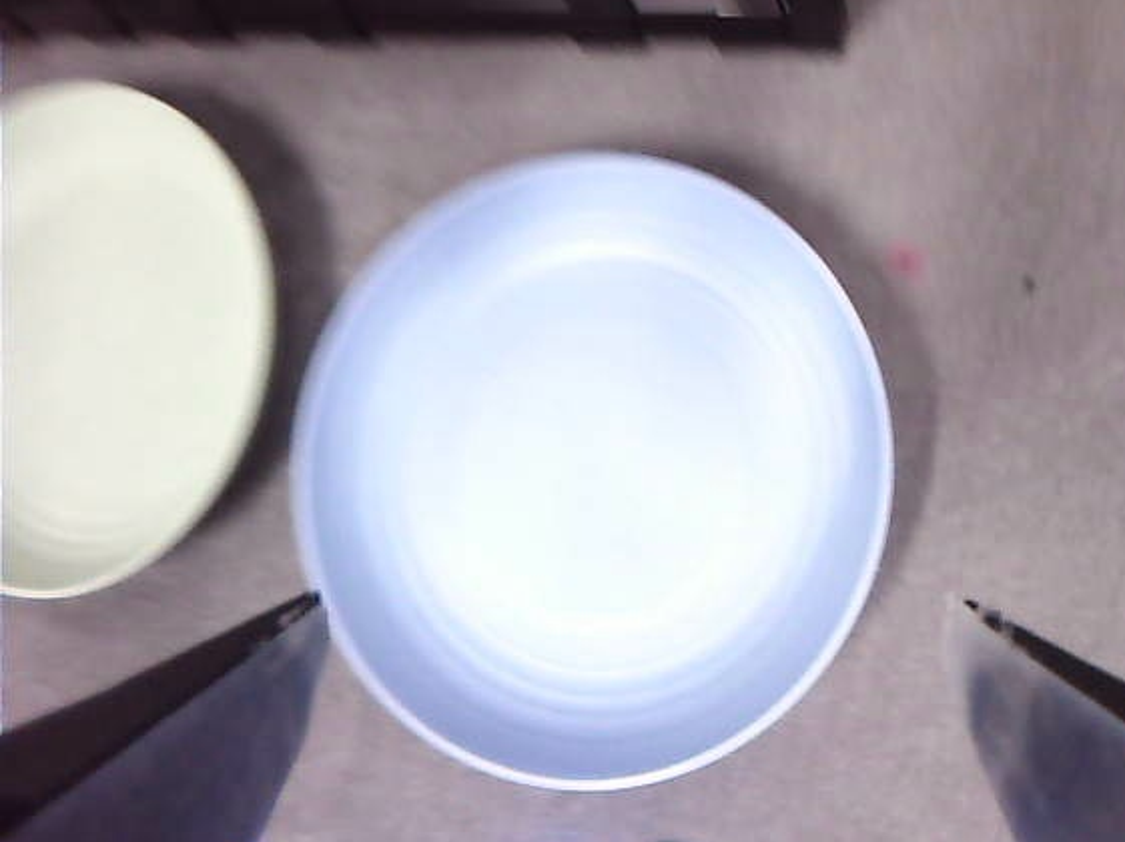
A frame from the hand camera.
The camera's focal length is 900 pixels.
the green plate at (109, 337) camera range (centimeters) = 37.0
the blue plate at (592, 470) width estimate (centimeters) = 20.1
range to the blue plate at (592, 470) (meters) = 0.309
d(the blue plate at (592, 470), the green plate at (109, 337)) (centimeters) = 21.6
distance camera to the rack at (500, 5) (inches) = 12.2
